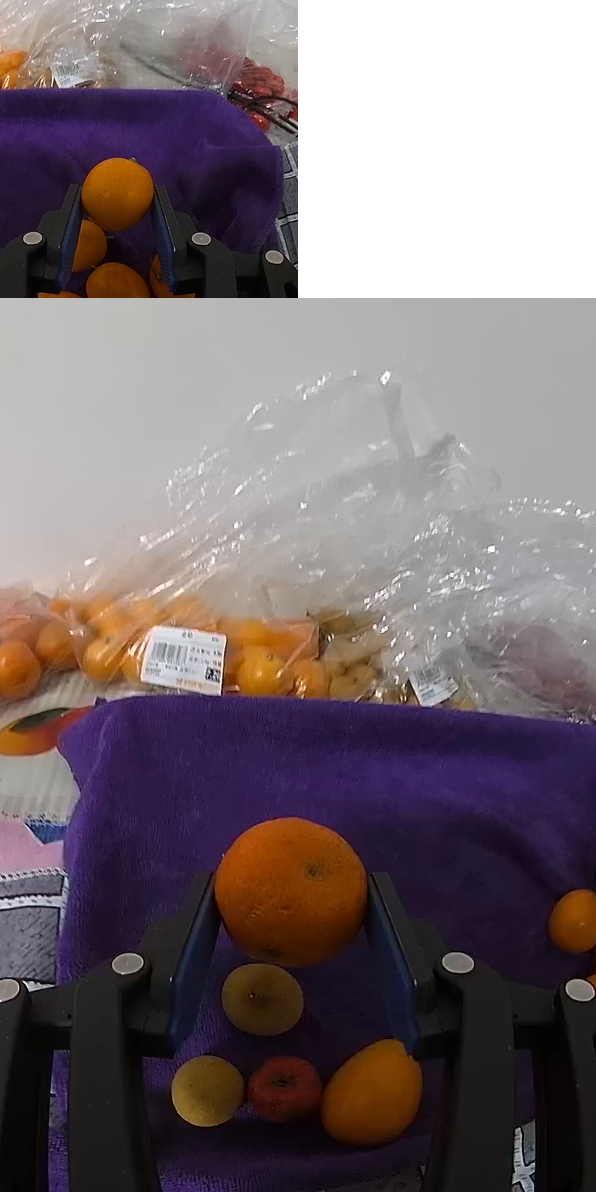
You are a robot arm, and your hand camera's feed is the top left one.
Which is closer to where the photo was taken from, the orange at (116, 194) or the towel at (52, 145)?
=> orange
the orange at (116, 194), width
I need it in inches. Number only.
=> 1.2
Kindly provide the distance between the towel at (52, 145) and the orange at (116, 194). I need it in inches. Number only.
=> 4.8
